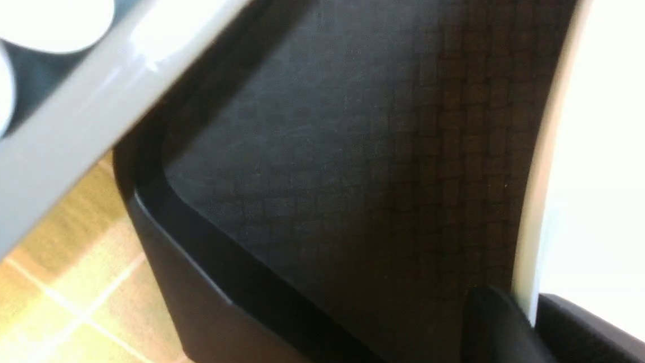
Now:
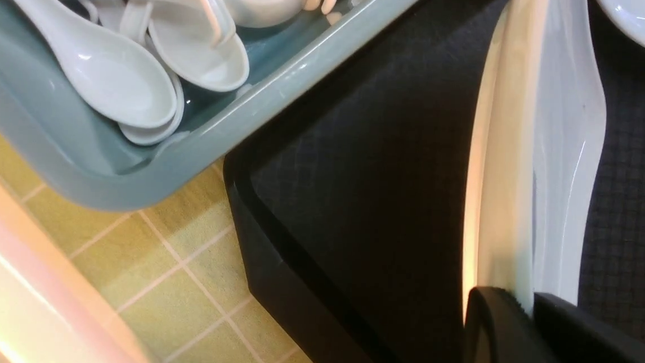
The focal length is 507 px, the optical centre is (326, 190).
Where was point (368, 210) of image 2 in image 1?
[352, 198]
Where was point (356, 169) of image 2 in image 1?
[327, 139]
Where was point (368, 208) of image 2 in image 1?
[352, 195]
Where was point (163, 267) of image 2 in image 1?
[56, 323]
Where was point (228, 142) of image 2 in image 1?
[34, 197]
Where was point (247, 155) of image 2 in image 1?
[151, 143]
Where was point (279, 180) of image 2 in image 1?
[209, 174]
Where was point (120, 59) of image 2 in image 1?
out of view
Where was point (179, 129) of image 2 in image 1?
[19, 122]
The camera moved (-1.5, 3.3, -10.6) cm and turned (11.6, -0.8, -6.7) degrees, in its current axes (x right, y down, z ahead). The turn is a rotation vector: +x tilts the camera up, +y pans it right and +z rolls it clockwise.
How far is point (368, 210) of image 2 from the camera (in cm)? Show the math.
Match in image 1: (352, 198)
Lens distortion: small
With the camera's turn undone = (352, 198) rotated by (-11.6, 0.8, 6.7) degrees = (353, 306)
Disparity in y = 306 - 210 = 96 px
Pixels from centre = 306 - 190 = 116 px
Depth = (focal length × move down - pixels from centre × move ahead) / disparity = (507 × 3.3 - 116 × (-10.6)) / 96 = (1673.1 - (-1229.6)) / 96 = 2902.7 / 96 = 30.2 cm
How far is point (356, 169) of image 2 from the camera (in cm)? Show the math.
Match in image 1: (327, 139)
Lens distortion: small
With the camera's turn undone = (327, 139) rotated by (-11.6, 0.8, 6.7) degrees = (334, 243)
Disparity in y = 243 - 169 = 74 px
Pixels from centre = 243 - 190 = 53 px
Depth = (focal length × move down - pixels from centre × move ahead) / disparity = (507 × 3.3 - 53 × (-10.6)) / 74 = (1673.1 - (-561.8)) / 74 = 2234.9 / 74 = 30.2 cm
